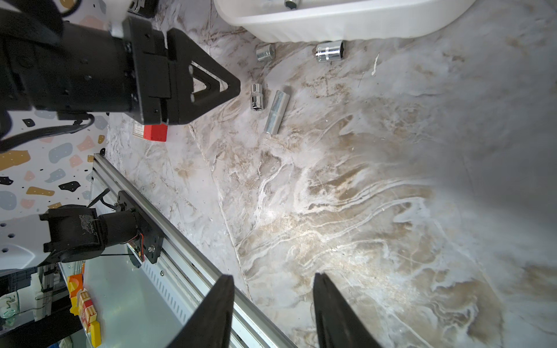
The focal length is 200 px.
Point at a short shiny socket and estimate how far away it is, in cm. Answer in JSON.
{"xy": [329, 51], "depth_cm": 20.0}
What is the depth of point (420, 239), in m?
0.173
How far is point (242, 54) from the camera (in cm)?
27.7
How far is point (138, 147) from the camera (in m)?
0.449
